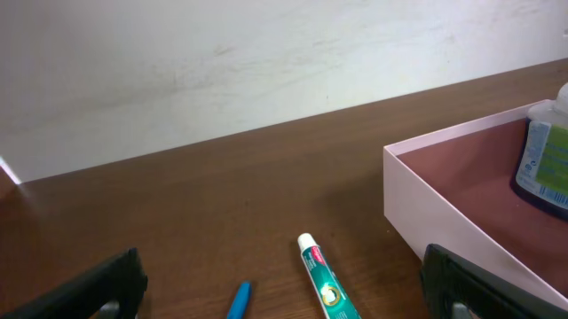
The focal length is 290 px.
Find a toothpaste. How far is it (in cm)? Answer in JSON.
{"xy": [342, 304], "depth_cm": 23.4}
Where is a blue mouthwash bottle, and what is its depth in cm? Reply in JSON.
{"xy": [539, 181], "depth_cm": 28.4}
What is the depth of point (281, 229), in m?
0.346
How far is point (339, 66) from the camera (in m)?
0.571
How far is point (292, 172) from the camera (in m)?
0.449
